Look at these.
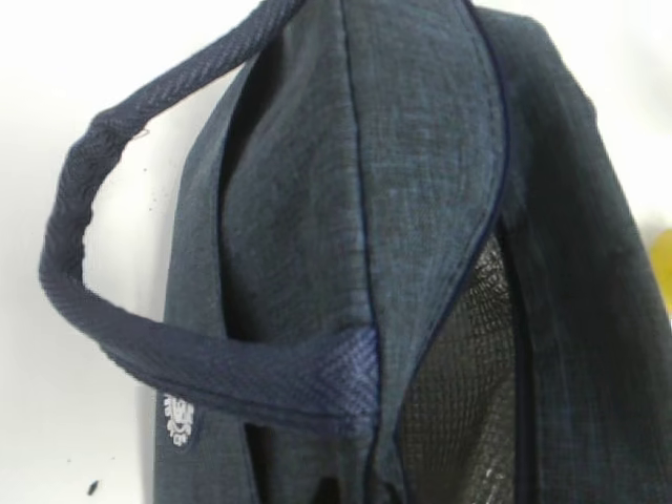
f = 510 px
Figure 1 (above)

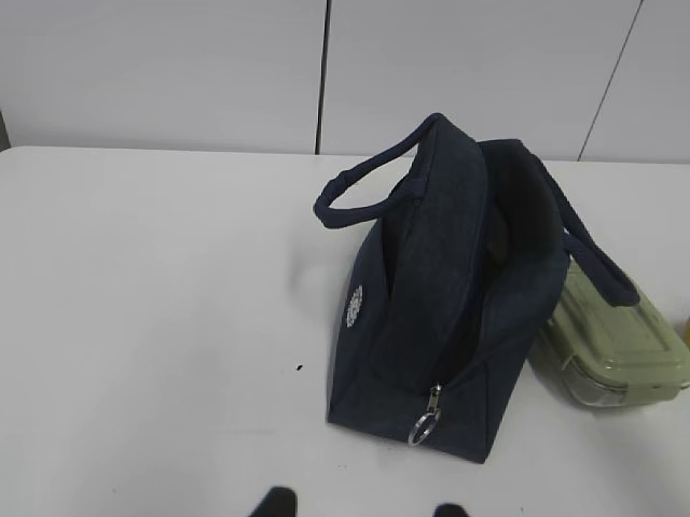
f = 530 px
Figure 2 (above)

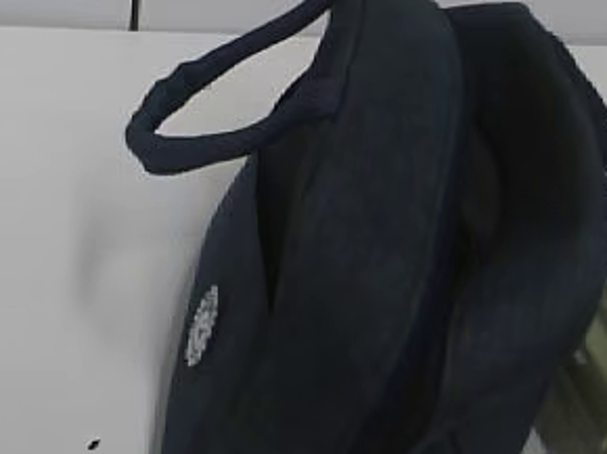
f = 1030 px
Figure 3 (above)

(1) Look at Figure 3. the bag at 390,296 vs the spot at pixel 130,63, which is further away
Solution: It would be the spot at pixel 130,63.
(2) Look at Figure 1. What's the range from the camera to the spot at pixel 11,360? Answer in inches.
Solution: Roughly 11.2 inches from the viewpoint.
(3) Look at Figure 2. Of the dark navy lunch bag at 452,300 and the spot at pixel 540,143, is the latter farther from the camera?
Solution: yes
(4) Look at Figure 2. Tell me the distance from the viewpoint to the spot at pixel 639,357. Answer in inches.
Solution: About 17.1 inches.
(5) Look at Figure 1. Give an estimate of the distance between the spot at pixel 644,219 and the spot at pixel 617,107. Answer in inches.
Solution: That's roughly 4.7 inches.
